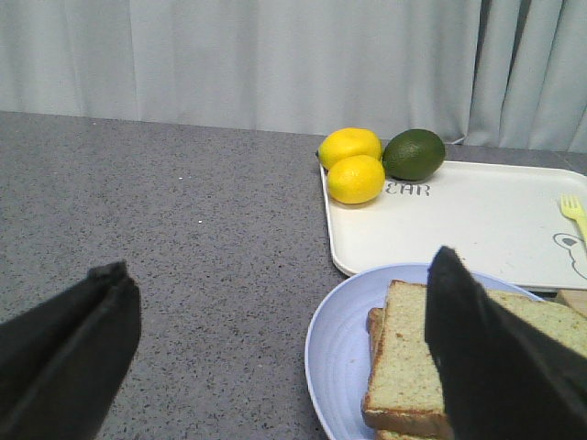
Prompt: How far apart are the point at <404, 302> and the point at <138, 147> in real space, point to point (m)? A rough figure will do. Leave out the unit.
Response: 0.45

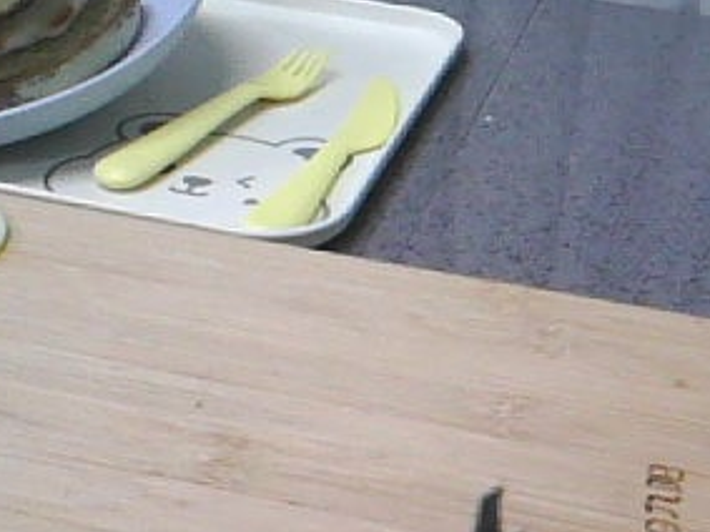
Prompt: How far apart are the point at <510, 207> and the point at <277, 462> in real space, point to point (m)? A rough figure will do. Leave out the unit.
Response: 0.21

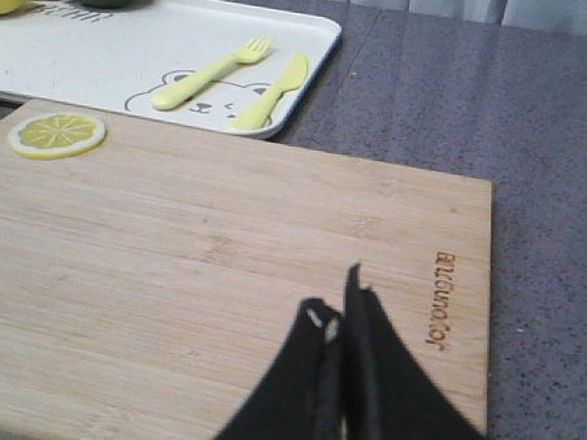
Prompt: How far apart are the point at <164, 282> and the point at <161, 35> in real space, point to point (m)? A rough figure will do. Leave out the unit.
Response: 0.36

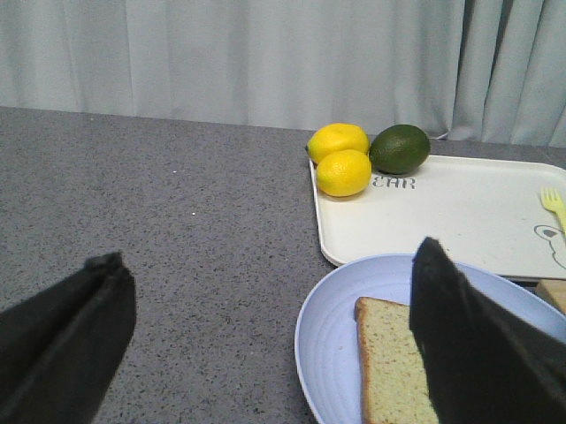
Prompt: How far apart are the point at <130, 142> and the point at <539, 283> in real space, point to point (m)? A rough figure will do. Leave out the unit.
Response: 0.54

